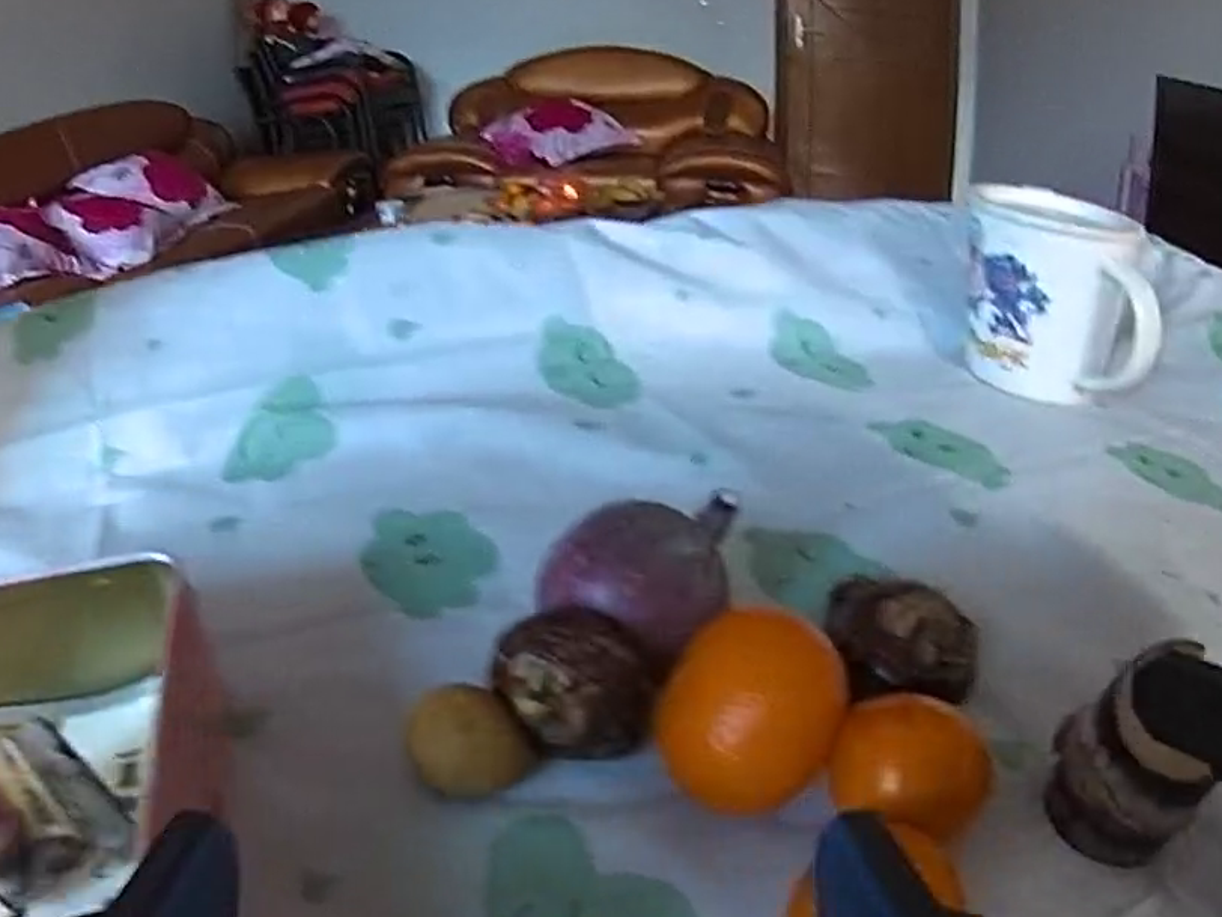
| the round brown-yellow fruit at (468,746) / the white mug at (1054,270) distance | 35.6 cm. |
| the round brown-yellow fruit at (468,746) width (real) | 2.6 cm. |
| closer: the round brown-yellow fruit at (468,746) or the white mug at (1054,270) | The round brown-yellow fruit. |
